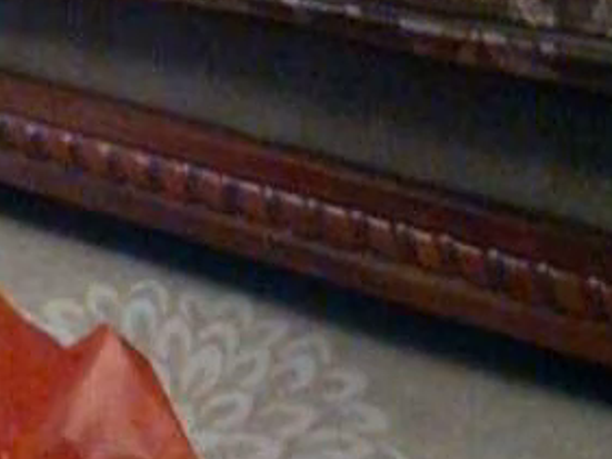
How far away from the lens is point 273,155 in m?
0.647

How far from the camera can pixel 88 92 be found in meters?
0.673

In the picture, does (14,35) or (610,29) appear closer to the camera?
(610,29)

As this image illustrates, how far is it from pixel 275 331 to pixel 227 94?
0.654 feet

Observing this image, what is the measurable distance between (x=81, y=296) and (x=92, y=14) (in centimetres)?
22.1

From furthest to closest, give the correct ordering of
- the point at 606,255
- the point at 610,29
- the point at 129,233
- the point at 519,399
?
the point at 129,233
the point at 519,399
the point at 606,255
the point at 610,29

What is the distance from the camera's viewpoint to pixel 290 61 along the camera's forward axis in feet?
2.057

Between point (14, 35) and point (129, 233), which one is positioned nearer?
point (14, 35)

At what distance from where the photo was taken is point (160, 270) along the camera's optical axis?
79.0 cm

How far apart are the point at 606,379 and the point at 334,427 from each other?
0.301 m

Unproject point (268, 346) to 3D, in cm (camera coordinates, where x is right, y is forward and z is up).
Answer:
(-3.9, 71.8, -9.1)

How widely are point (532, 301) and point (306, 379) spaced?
0.693ft

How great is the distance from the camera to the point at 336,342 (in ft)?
2.422

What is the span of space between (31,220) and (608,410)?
2.132ft

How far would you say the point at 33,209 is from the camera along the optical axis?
84.3 centimetres

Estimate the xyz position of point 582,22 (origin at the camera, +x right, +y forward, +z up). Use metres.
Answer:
(0.172, 0.477, 0.096)

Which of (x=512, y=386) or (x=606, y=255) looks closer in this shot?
(x=606, y=255)

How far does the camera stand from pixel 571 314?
624 mm

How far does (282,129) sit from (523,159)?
204 millimetres

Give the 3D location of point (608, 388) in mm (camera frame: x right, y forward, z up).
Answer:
(304, 743, -123)

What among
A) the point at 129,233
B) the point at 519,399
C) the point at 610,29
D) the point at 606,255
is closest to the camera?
the point at 610,29

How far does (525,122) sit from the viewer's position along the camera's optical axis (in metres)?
0.602

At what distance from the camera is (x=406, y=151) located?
628mm
